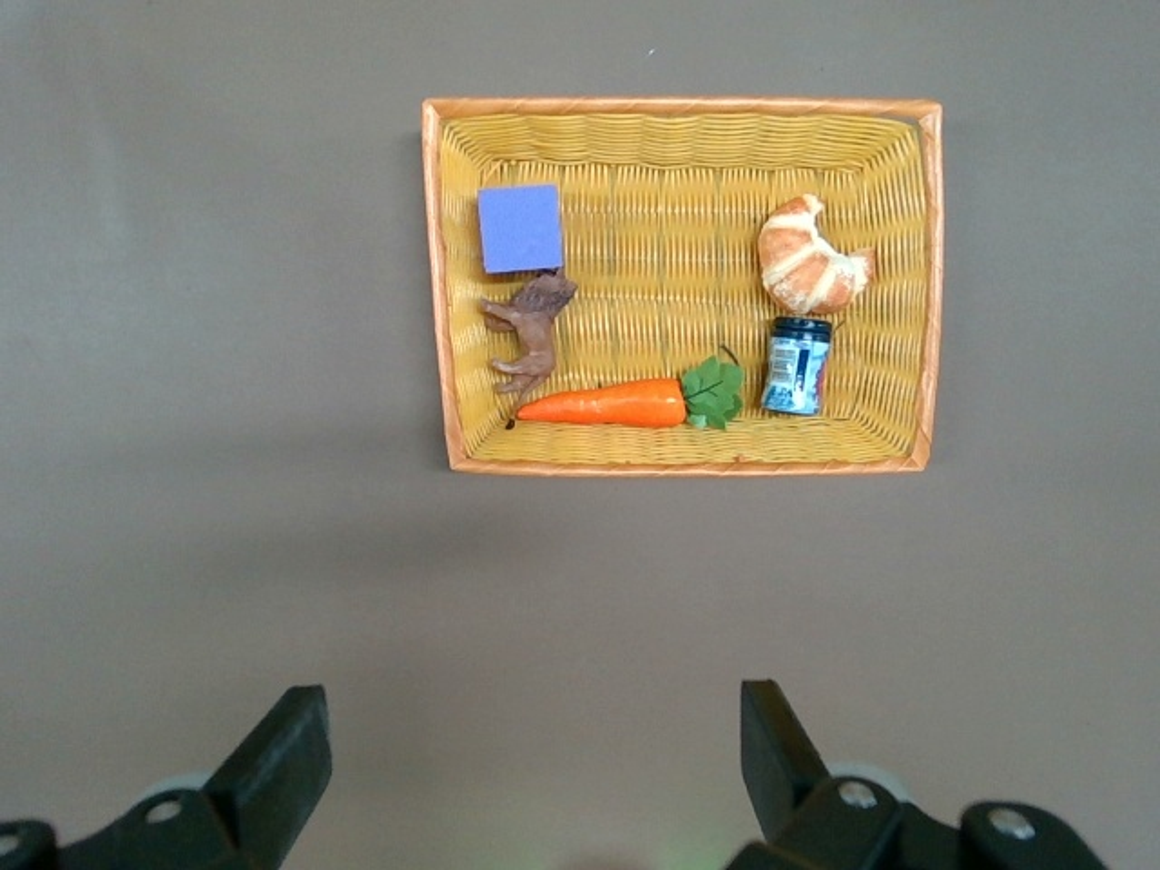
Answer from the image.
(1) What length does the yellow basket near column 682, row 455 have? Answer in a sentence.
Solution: The physical length of the yellow basket near column 682, row 455 comes to roughly 39.7 cm.
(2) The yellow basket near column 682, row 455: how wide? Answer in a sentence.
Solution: For the yellow basket near column 682, row 455, the width is 28.3 cm.
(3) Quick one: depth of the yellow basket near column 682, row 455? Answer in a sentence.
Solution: The yellow basket near column 682, row 455 is at a depth of 57.8 cm.
